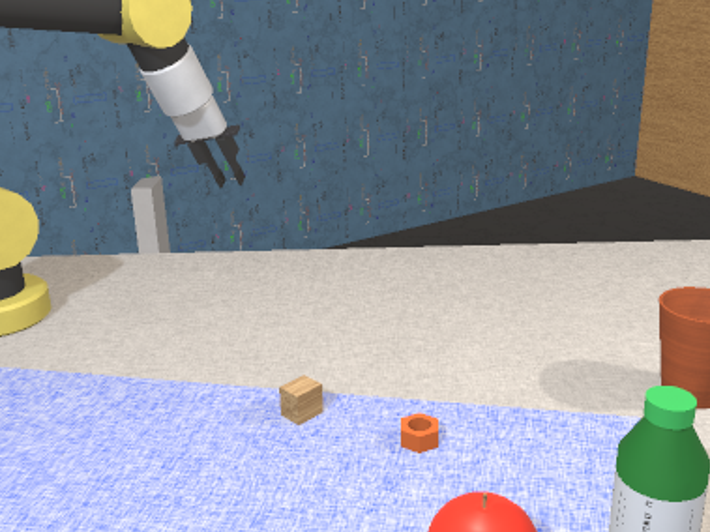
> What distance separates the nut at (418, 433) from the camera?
67.7 cm, roughly.
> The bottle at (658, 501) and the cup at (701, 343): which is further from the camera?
Looks like the cup.
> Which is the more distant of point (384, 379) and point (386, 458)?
Point (384, 379) is farther.
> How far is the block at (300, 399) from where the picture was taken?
71.6 cm or so.
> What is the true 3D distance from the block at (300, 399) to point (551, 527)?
It's about 24.2 cm.
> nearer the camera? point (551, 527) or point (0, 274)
Point (551, 527) is closer to the camera.
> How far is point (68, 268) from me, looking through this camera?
About 109.1 cm from the camera.
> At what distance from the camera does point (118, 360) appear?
Estimated at 84.8 cm.
